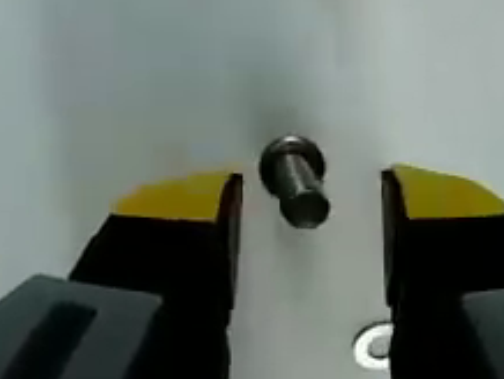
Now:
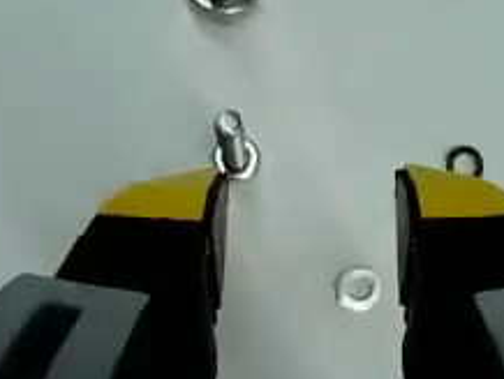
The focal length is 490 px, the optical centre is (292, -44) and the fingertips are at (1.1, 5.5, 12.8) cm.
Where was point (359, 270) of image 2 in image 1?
[378, 327]
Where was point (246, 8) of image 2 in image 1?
out of view
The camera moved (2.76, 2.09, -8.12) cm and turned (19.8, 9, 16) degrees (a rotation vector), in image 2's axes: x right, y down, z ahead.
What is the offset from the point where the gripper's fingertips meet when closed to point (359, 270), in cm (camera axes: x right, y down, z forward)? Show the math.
Same point in image 1: (378, 327)
Lens distortion: too large to triangulate
Estimated depth ≈ 17.0 cm
Right of the camera ≈ 2.8 cm
Down from the camera ≈ 12.9 cm
Offset = (right, down, depth) - fingertips = (2.8, 12.9, 17.0) - (1.1, 5.5, 12.8) = (1.7, 7.4, 4.2) cm
Between the fingers? no
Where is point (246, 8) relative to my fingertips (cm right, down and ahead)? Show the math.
Same point in image 1: out of view, so can't triangulate
Estimated depth ≈ 22.7 cm
Right of the camera = (x - centre x) × depth / focal length = (246 - 292) × 22.7 / 490 = -2.1 cm
Down from the camera = (y - centre y) × depth / focal length = (8 - (-44)) × 22.7 / 490 = 2.4 cm
Offset = (right, down, depth) - fingertips = (-2.1, 2.4, 22.7) - (1.1, 5.5, 12.8) = (-3.2, -3.1, 9.9) cm
Between the fingers? no
